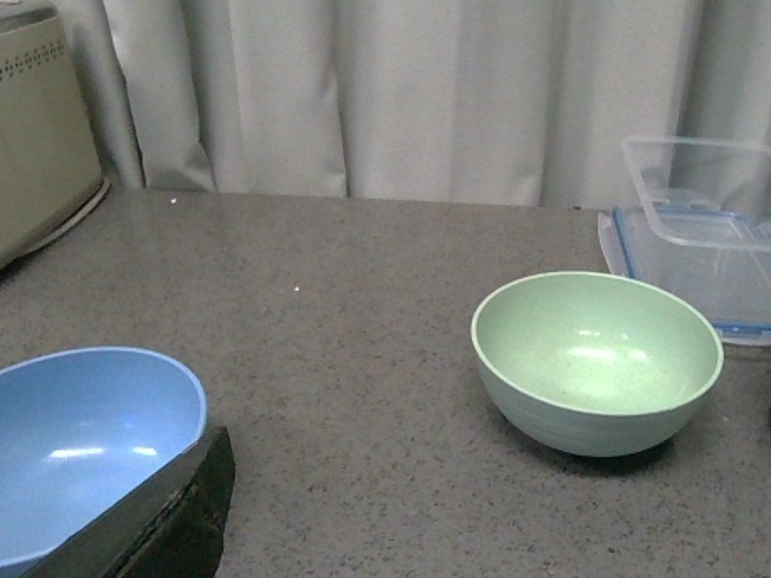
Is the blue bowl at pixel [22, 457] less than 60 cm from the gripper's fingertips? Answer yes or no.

yes

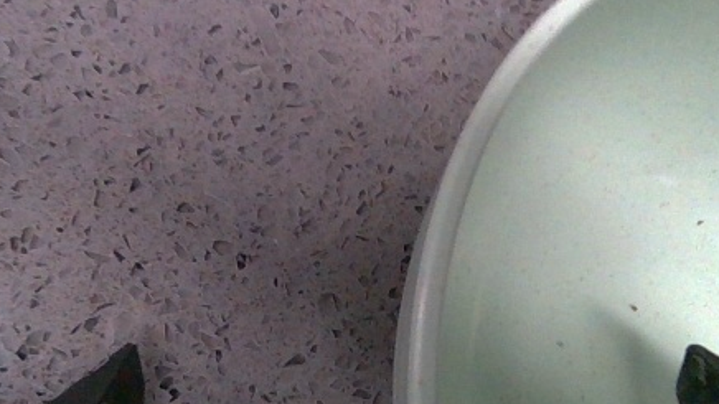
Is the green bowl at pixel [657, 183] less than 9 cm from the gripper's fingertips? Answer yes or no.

yes

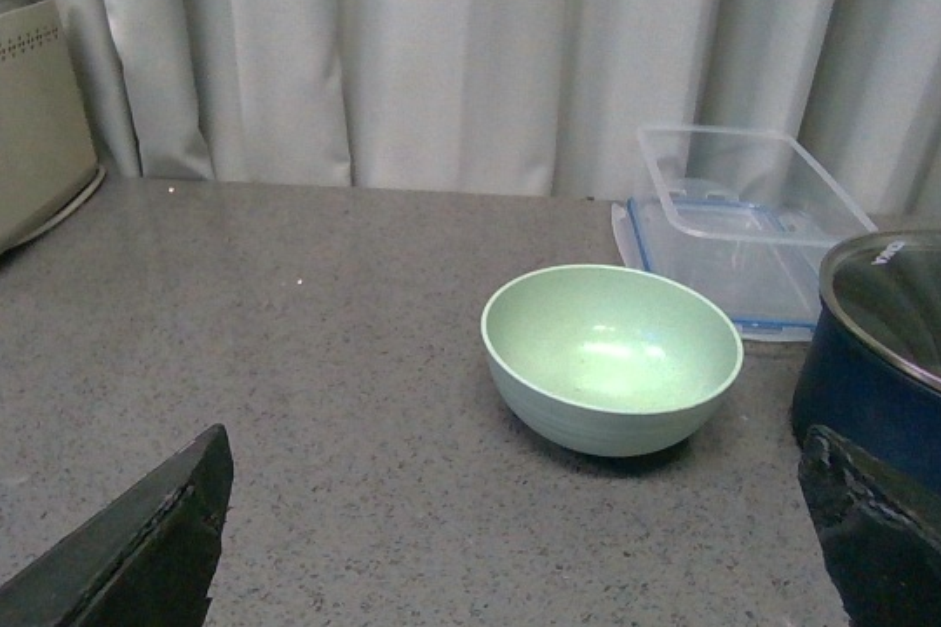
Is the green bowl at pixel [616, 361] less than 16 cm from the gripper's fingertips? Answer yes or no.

no

